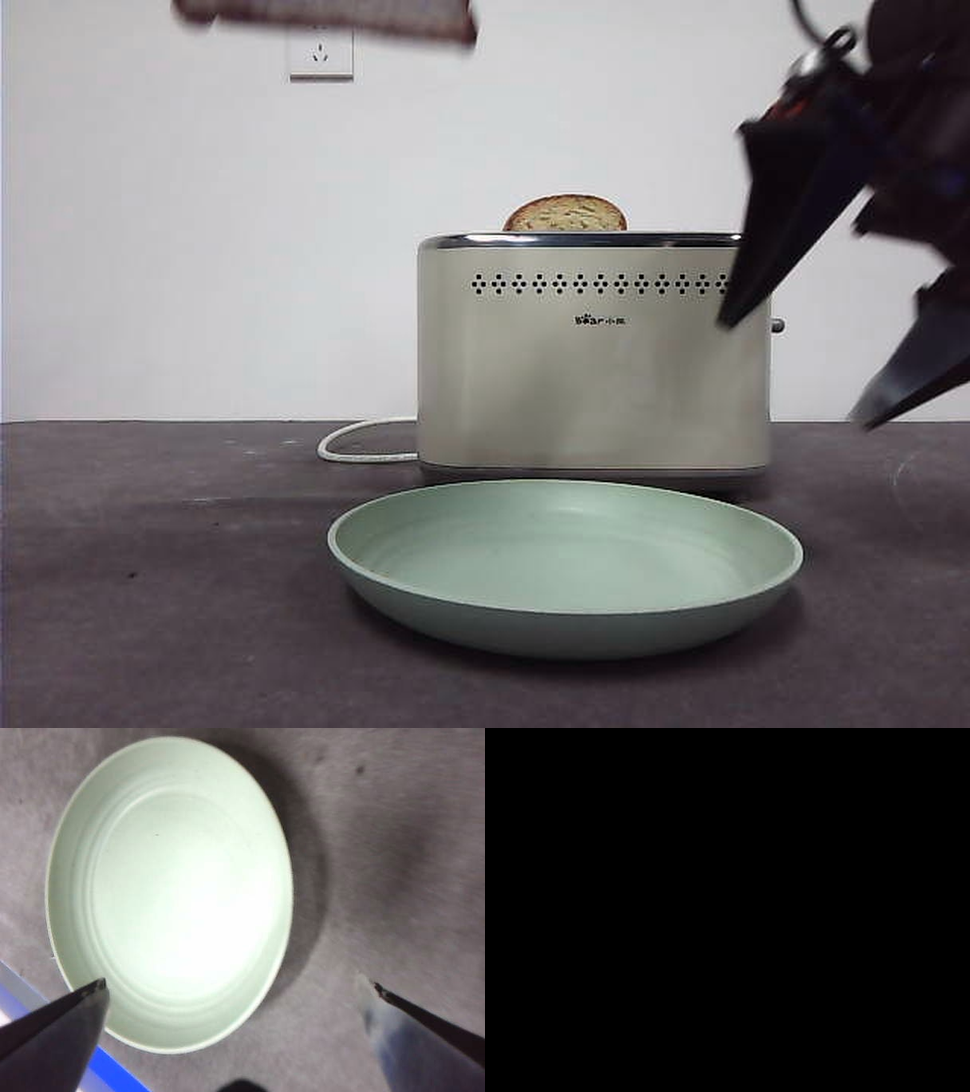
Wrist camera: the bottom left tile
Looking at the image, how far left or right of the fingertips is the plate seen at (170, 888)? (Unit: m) Left by 0.045 metres.
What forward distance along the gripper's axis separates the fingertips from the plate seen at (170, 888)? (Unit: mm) Roughly 122 millimetres.
